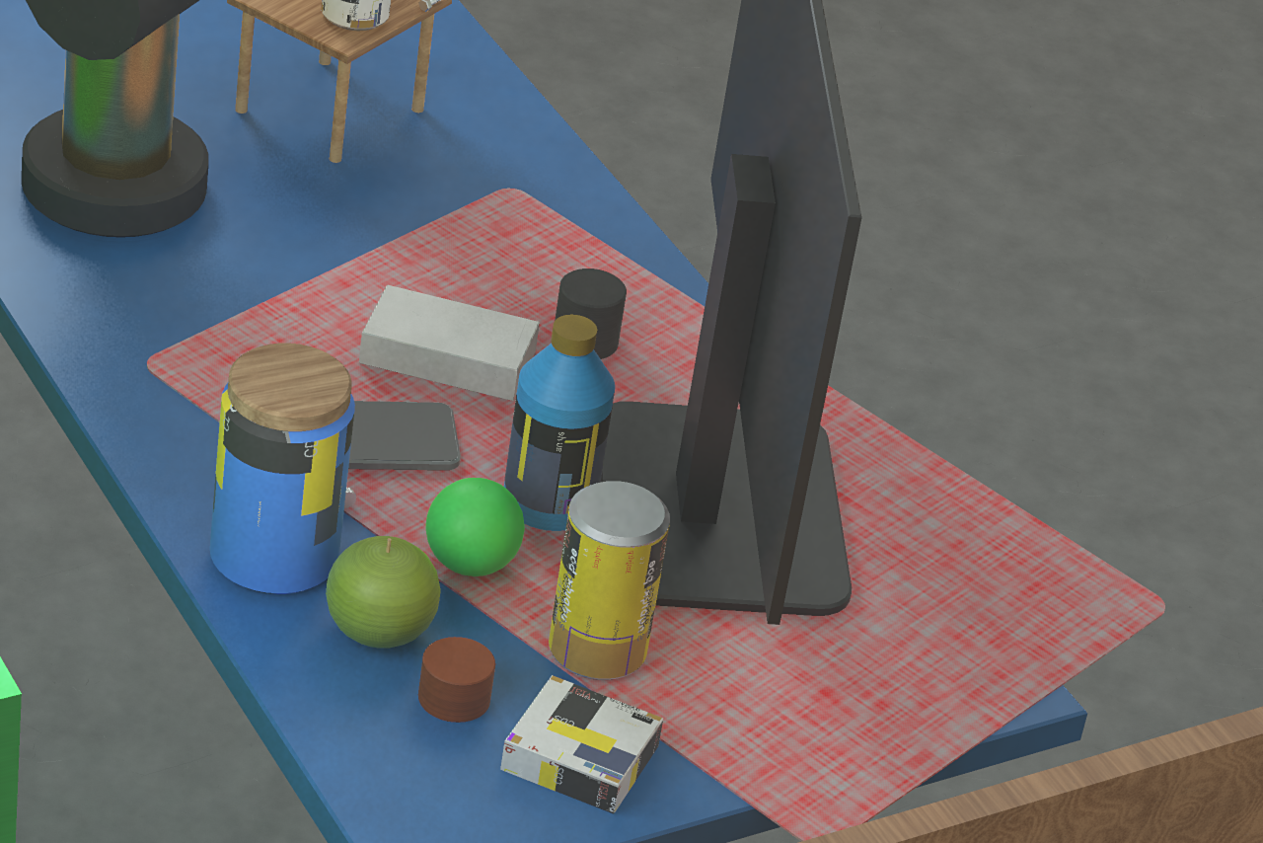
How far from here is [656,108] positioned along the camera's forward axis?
174.65 inches

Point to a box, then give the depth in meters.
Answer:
(448, 342), 2.662 meters

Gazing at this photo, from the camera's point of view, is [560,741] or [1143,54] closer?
[560,741]

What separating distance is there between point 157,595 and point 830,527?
119.4cm

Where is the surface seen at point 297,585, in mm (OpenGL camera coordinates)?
(-222, -109, -2453)

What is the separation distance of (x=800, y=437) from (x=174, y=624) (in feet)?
4.741

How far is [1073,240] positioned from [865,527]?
1.784 metres

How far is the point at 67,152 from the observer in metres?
2.772

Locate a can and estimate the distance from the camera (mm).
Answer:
[609,579], 2375 mm

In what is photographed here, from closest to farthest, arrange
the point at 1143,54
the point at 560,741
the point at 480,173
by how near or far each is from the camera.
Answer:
the point at 560,741
the point at 480,173
the point at 1143,54

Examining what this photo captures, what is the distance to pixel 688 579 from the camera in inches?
98.85

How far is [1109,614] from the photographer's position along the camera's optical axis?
2.556 m

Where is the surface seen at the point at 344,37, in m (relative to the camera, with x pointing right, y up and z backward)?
(-0.220, 0.295, -2.831)

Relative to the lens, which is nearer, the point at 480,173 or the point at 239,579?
the point at 239,579

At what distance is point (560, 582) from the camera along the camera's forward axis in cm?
240.7

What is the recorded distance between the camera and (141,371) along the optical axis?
263.6 centimetres

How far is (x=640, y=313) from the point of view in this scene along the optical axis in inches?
109.11

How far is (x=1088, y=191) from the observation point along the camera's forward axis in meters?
4.412

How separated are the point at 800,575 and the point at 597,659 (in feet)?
0.612
